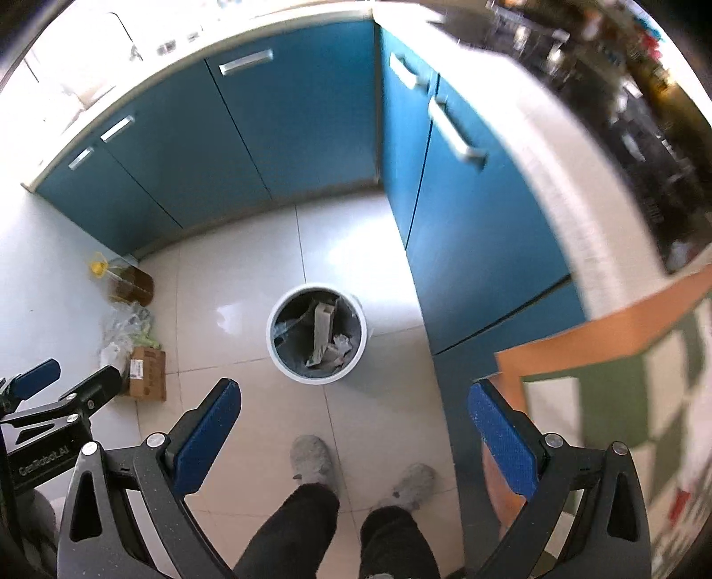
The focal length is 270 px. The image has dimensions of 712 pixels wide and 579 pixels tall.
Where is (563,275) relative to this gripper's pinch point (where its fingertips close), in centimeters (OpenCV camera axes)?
(17.6, -6.1, 5.4)

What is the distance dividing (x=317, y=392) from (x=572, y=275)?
769mm

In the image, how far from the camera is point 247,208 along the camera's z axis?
950 millimetres

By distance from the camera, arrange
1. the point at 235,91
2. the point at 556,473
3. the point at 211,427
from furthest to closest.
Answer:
the point at 235,91 > the point at 211,427 > the point at 556,473

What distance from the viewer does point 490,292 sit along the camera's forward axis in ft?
1.112

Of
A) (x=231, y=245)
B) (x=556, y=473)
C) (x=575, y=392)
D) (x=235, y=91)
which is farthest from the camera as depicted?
(x=231, y=245)

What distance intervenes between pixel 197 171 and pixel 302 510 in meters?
0.997

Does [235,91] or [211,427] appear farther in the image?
[235,91]

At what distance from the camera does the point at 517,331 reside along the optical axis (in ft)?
0.923

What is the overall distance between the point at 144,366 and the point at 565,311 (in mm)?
1086

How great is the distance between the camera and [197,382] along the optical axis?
32.95 inches

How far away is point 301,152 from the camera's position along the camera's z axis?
749 mm

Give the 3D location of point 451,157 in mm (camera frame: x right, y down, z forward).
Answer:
(139, -212, 337)

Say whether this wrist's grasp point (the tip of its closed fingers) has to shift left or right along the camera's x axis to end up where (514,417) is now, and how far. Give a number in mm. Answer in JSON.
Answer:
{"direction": "right", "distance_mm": 56}

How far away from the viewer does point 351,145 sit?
2.522 ft

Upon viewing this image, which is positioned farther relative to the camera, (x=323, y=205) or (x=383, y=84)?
(x=323, y=205)

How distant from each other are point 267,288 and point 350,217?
39.5 cm

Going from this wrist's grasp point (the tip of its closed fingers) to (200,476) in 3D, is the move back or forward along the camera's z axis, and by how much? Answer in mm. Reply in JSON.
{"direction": "back", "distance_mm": 62}

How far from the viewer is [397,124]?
0.537 m

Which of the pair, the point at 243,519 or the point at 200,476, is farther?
the point at 243,519

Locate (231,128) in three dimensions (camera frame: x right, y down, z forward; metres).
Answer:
(-0.342, -0.485, 0.583)

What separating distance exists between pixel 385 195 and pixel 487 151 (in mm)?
791

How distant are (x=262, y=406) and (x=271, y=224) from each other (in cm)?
66.5

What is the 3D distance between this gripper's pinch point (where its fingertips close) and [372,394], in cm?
71.7

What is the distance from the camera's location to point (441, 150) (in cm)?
36.5

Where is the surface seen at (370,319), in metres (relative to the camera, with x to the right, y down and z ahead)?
(0.046, 0.048, 0.869)

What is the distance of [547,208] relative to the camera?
6.89 inches
